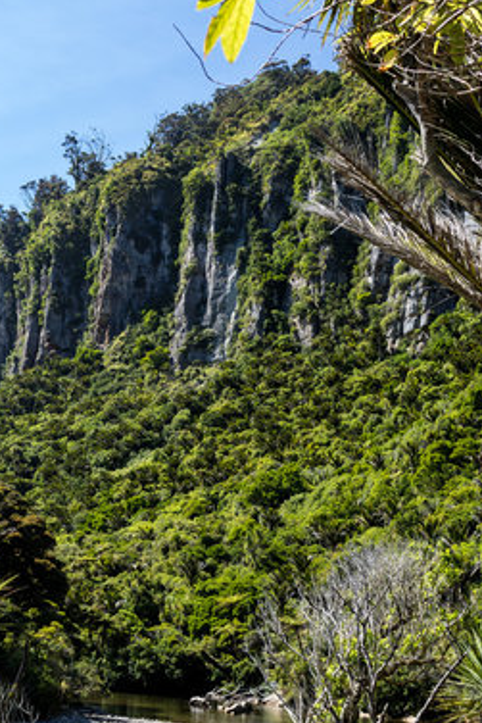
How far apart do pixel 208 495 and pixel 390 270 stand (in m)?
33.5

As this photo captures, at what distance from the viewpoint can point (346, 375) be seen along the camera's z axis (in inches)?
2783

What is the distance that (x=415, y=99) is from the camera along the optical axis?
3085mm

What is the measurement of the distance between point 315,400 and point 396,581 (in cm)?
5561

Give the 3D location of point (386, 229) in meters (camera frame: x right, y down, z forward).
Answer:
(0.67, -0.60, 3.87)

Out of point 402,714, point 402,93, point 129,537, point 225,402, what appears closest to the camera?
point 402,93

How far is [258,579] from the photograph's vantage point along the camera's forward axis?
37.8 meters

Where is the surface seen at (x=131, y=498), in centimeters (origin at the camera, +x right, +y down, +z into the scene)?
(-835, 1049, 6105)

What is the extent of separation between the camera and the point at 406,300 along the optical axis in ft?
236

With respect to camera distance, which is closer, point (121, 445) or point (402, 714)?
point (402, 714)

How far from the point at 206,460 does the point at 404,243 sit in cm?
6103

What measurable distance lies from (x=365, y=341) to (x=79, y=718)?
53138 millimetres

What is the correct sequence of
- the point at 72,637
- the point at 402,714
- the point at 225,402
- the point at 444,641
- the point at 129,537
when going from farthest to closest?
the point at 225,402 → the point at 129,537 → the point at 72,637 → the point at 402,714 → the point at 444,641

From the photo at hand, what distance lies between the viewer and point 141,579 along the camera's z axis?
138 feet

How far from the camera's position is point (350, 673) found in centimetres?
869

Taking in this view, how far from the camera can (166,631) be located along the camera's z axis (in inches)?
1468

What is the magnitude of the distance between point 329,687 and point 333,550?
101ft

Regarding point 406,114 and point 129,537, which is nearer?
point 406,114

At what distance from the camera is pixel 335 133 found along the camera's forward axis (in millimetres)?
3854

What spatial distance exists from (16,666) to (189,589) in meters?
18.8

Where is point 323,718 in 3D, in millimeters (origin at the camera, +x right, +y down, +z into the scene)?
(920, 3952, 8777)

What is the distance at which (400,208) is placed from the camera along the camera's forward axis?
3620 millimetres

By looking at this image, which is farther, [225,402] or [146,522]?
[225,402]
